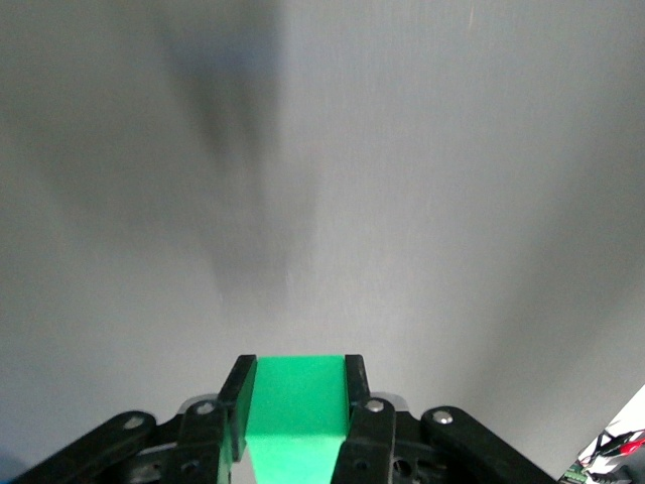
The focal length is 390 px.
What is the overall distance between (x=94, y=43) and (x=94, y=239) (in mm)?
108

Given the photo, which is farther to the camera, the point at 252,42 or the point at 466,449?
the point at 252,42

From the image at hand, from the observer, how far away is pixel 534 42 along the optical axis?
0.185m

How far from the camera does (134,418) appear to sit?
11.1 centimetres

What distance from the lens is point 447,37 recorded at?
18.0 cm

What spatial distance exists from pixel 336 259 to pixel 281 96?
0.108 metres

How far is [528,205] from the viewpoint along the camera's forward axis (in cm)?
24.3

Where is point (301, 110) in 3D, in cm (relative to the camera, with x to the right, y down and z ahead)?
(-1.2, -6.7, 19.4)

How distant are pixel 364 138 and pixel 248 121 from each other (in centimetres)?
6.0

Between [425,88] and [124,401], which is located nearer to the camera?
[425,88]

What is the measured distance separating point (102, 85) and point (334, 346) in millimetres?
228

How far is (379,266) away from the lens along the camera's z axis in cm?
26.2

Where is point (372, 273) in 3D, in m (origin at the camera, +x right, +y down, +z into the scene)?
(0.032, 0.019, 0.265)

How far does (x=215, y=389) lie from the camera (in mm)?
326

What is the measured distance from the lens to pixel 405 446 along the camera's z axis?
0.106 metres

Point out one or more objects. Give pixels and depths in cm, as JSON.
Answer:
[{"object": "green cube", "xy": [295, 413], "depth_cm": 13.2}]

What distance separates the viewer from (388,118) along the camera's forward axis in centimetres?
20.1

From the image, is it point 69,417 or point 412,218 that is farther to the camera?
point 69,417
